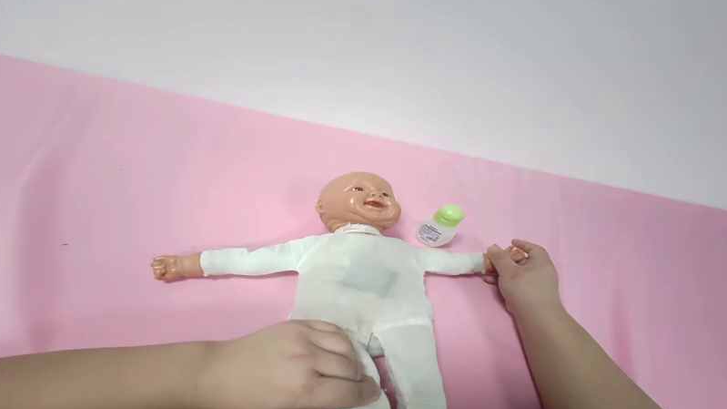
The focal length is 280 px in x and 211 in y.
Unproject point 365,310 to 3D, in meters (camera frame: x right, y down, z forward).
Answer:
(0.003, 0.151, 0.287)

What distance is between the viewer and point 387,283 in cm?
31.2

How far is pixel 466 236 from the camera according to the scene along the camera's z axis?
532 mm

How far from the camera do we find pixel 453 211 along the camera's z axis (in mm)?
431

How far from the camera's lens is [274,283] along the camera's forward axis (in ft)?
1.108

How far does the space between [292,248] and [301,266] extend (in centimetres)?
3.6

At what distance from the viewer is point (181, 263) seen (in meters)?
0.326

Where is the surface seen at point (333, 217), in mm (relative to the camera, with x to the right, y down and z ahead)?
(-41, 24, 383)

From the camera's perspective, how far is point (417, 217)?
54.2 cm

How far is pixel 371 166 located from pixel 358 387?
1.815 ft

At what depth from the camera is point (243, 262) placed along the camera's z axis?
1.115ft

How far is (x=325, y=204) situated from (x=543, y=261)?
1.053ft

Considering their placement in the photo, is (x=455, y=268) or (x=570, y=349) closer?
(x=570, y=349)

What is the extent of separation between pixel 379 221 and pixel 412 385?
9.49 inches

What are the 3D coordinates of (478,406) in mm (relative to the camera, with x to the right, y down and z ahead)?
(129, 293, 268)

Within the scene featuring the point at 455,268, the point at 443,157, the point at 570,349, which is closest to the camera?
the point at 570,349

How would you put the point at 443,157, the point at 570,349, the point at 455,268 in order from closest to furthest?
the point at 570,349, the point at 455,268, the point at 443,157

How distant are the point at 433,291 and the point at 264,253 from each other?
25.1 centimetres

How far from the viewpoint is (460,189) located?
664mm

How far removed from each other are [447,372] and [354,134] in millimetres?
690

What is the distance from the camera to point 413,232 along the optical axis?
0.492 meters
